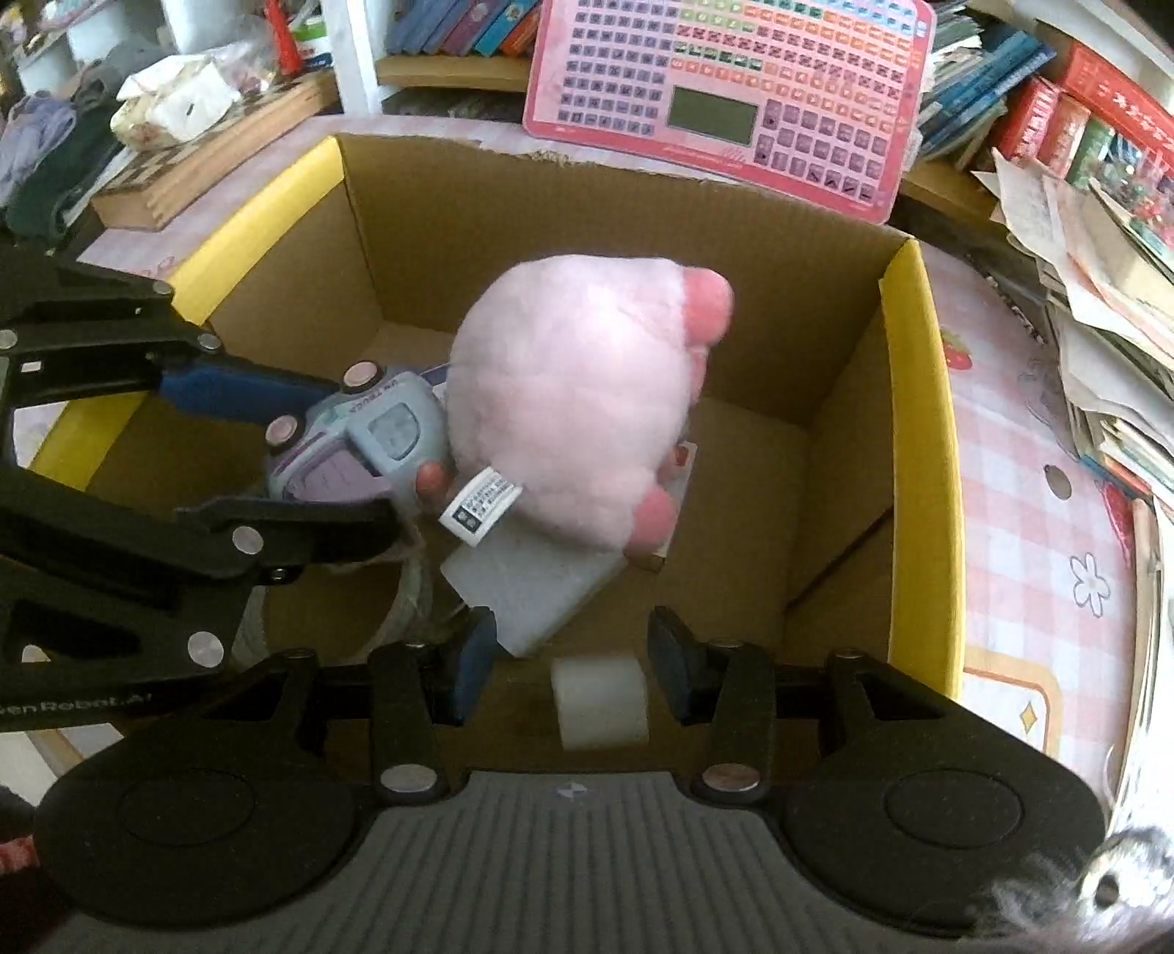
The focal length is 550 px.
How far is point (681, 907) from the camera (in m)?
0.036
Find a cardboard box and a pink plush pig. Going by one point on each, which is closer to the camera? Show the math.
Cardboard box: at (817, 538), depth ≈ 19.1 cm
Pink plush pig: at (577, 369), depth ≈ 13.3 cm
Comparison: 13.3 < 19.1
Closer: pink plush pig
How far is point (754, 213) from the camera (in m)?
0.167
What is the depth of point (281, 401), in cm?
14.4
